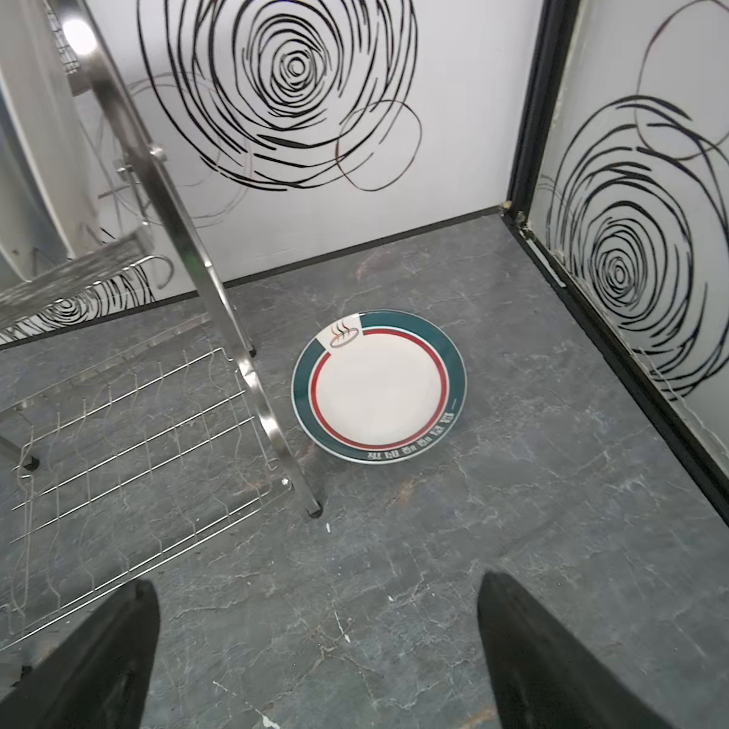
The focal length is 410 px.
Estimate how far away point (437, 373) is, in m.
0.470
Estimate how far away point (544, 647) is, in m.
0.069
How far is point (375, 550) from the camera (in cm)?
38.7
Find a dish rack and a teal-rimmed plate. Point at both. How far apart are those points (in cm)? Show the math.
Dish rack: pixel (141, 457), depth ≈ 50.0 cm
Teal-rimmed plate: pixel (380, 378), depth ≈ 48.9 cm
Difference across the image ≈ 30.5 cm
Depth difference = 50.0 - 48.9 = 1.1 cm
Distance = √(difference across the image² + depth difference²) = √(30.5² + 1.1²) = 30.5 cm
